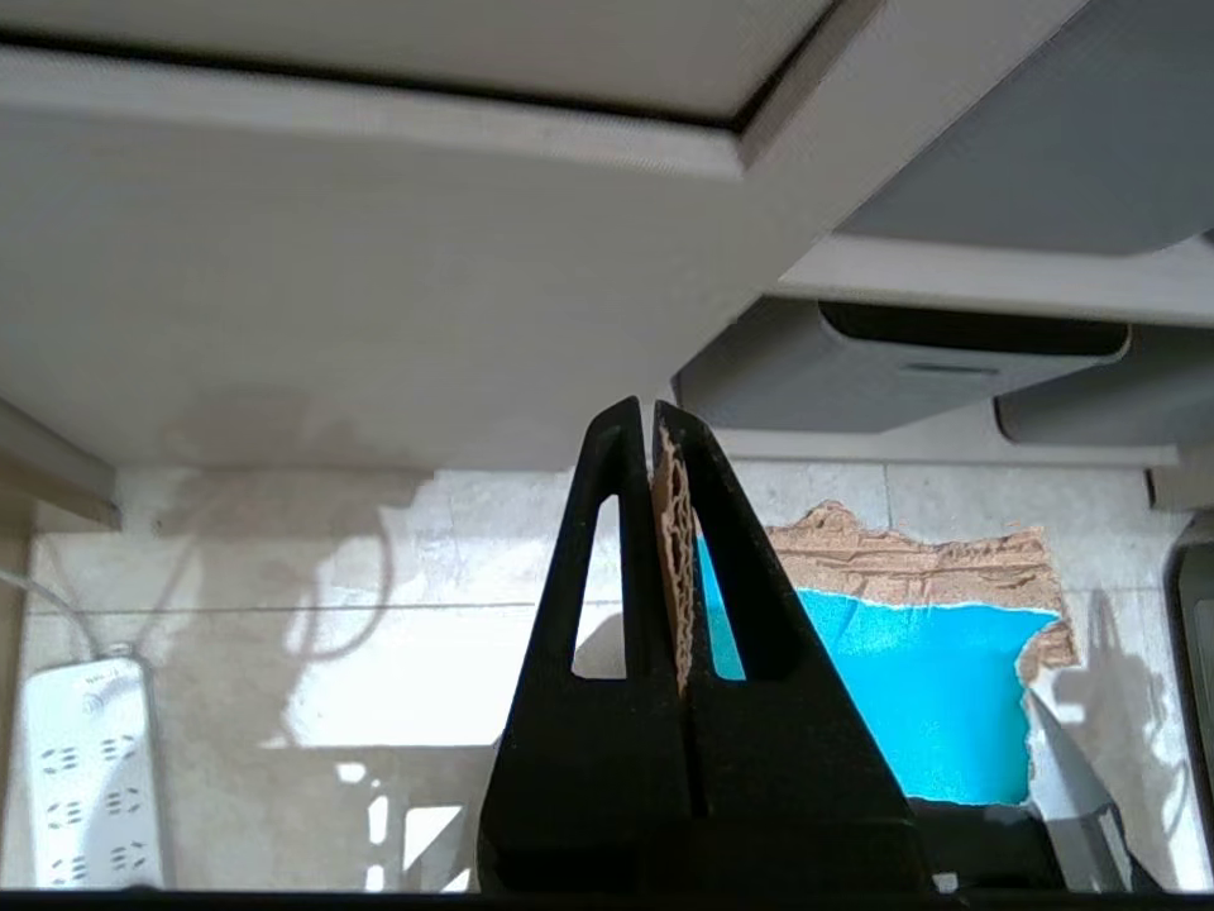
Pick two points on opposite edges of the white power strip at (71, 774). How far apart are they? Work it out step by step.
True size ≈ 10.0 cm
Edges: (26, 778), (154, 768)
Size in pixels = √((154 - 26)² + (778 - 768)²) = 128 px
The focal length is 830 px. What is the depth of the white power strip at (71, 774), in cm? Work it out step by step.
Distance = focal length × true size / size in pixels = 830 × 10.0 / 128 = 64.8 cm
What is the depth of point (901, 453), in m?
0.883
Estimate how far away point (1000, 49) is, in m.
0.228
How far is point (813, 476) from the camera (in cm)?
89.2
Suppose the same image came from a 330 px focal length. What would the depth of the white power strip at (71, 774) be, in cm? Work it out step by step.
Distance = focal length × true size / size in pixels = 330 × 10.0 / 128 = 25.8 cm
